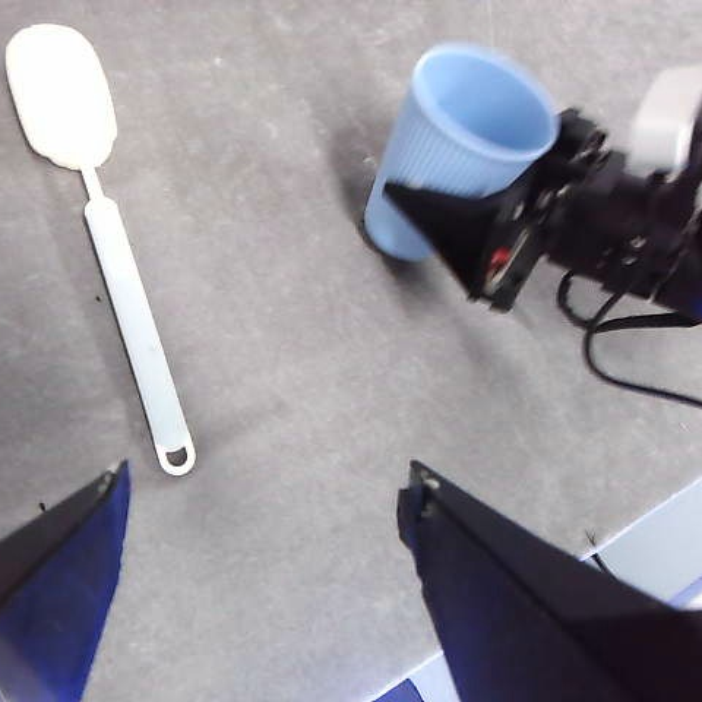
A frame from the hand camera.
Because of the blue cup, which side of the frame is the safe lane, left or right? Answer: Left.
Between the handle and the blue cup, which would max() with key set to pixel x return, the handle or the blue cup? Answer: The blue cup.
